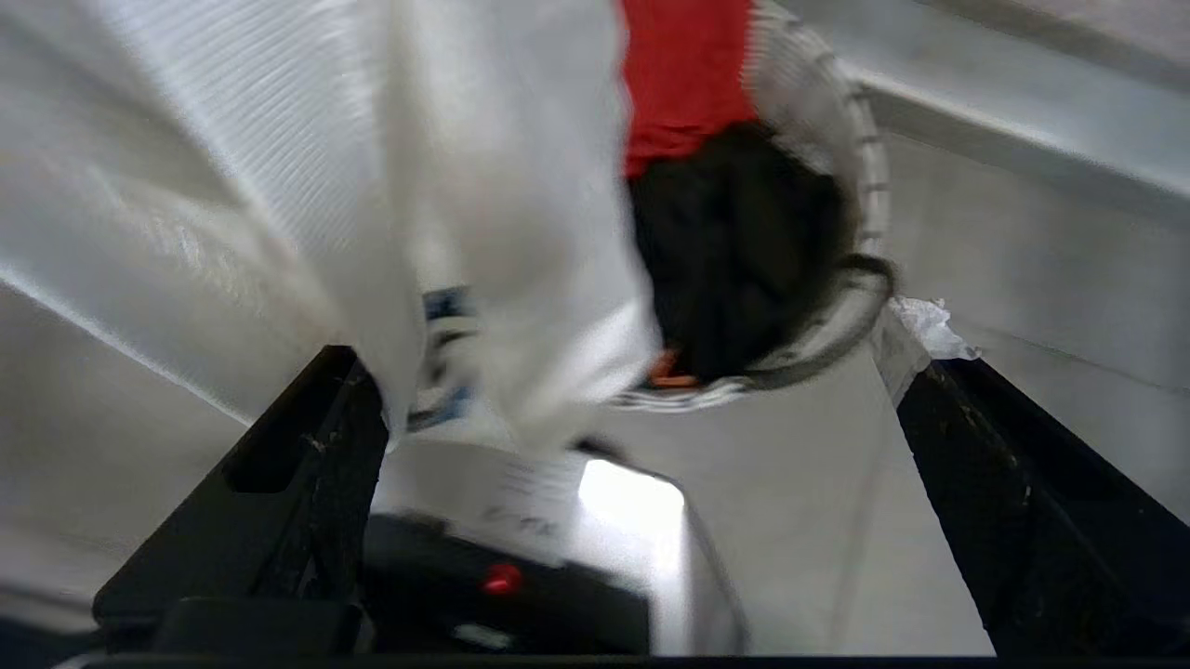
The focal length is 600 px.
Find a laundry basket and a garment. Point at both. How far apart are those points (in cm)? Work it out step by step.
Laundry basket: pixel (807, 98), depth ≈ 53.4 cm
Garment: pixel (737, 215), depth ≈ 48.2 cm
Difference in the image plane ≈ 13.7 cm
Depth difference = 53.4 - 48.2 = 5.2 cm
Straight-line distance = √(difference in the image plane² + depth difference²) = √(13.7² + 5.2²) = 14.7 cm
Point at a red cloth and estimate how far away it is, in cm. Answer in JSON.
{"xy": [688, 33], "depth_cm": 44.6}
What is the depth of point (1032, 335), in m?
0.839
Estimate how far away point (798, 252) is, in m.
0.474
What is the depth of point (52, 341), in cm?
68.1
